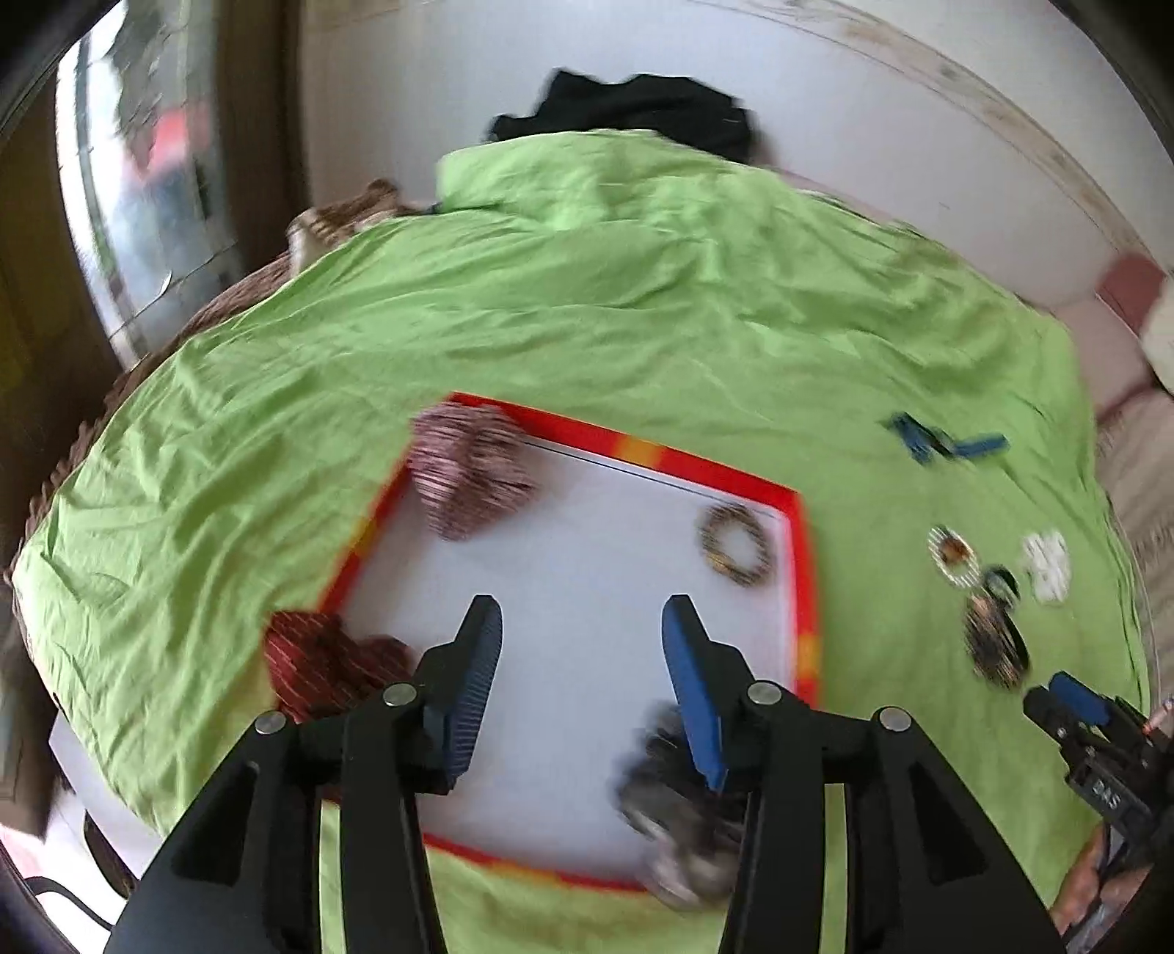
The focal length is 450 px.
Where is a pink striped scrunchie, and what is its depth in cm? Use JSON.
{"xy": [470, 478], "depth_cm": 26.2}
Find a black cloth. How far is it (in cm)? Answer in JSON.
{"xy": [632, 111], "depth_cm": 48.3}
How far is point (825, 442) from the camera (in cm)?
38.2
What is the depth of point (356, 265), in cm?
44.2
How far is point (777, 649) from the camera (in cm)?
24.9
